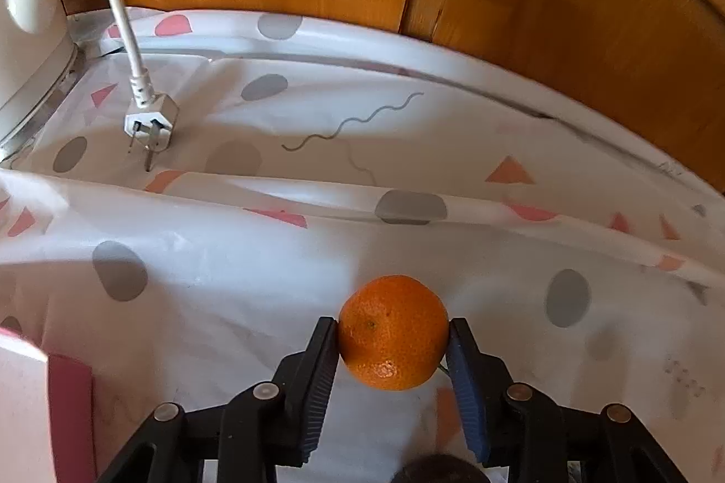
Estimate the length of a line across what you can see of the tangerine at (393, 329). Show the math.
Physical size ~ 4.0 cm
Opposite edges: (393, 275), (393, 389)
Size in pixels = 389 - 275 = 114 px
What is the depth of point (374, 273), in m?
0.14
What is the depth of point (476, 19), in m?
0.18
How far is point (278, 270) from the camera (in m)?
0.13
